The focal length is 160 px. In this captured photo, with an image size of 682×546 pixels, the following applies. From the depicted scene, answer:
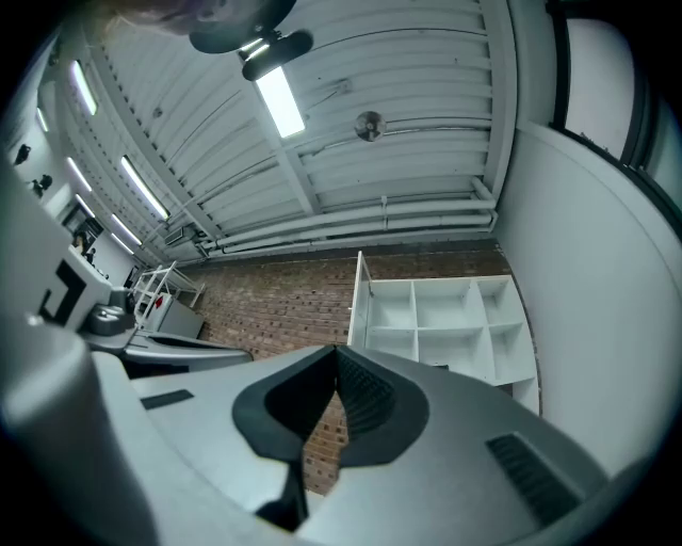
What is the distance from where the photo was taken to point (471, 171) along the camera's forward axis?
3.677 ft

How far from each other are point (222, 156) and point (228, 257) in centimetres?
168.8

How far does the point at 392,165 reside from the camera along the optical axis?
1.295 m

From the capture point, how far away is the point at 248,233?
5.805 feet

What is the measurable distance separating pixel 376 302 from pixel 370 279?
257 mm

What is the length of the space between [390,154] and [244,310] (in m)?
2.176

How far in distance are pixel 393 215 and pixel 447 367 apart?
1238 millimetres

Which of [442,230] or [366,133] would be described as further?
[442,230]

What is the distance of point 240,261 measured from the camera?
2265 millimetres

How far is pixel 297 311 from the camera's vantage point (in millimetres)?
1441

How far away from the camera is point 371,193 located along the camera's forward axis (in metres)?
1.563

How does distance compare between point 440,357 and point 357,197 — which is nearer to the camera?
point 440,357

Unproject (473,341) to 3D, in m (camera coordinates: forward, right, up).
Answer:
(0.766, 0.814, -0.448)

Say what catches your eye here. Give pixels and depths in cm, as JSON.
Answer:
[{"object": "white panel", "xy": [359, 290], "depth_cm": 75.6}]

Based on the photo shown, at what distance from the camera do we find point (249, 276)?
77.39 inches

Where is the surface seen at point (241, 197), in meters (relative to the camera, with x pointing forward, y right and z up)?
(1.817, -1.297, 0.926)

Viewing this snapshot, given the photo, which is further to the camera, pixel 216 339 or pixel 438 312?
pixel 216 339

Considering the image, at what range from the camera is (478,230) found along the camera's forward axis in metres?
1.198
